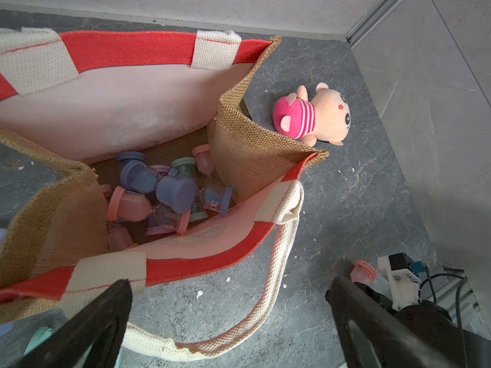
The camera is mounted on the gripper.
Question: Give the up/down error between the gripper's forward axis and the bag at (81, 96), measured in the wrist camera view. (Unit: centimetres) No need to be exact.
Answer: The gripper's vertical error to the bag, expressed in its own frame, is 7 cm up.

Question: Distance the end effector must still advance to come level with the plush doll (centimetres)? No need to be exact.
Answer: Along the gripper's pointing direction, the plush doll lies ahead of the fingertips by 37 cm.

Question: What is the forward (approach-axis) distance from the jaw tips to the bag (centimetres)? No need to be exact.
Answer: Along the gripper's pointing direction, the bag lies ahead of the fingertips by 11 cm.

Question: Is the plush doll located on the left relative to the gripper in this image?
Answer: no

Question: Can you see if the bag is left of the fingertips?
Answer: yes

